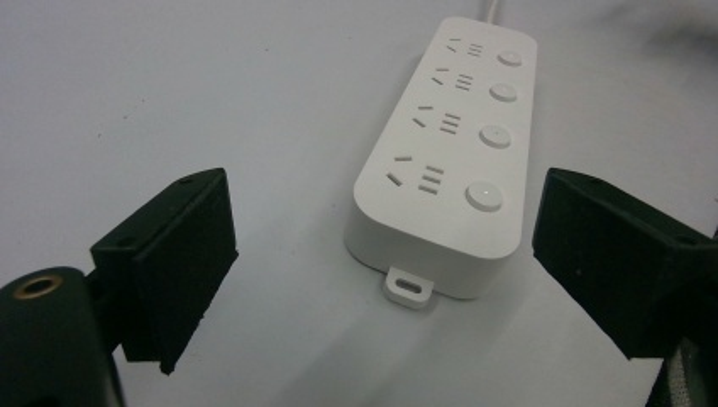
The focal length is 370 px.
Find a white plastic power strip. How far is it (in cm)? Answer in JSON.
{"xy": [437, 216], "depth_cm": 14.3}
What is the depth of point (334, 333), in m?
0.140
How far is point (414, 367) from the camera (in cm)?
13.5
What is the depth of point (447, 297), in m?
0.155
